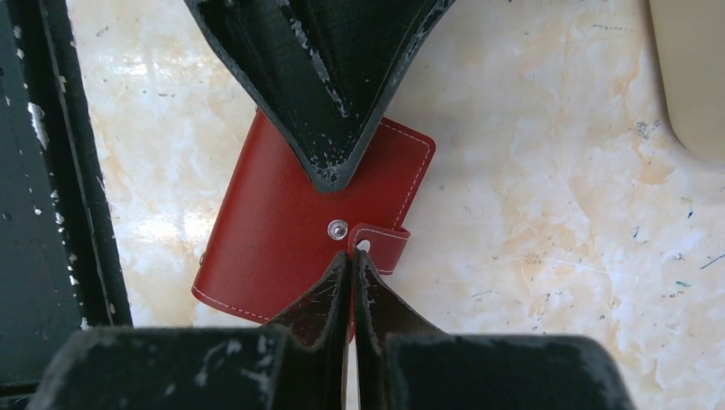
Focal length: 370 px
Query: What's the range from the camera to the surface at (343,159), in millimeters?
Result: 132
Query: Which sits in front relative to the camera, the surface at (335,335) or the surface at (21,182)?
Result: surface at (335,335)
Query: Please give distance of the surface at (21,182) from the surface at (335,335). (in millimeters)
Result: 166
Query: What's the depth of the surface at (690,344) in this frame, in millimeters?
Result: 234
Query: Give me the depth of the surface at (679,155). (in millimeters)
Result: 198
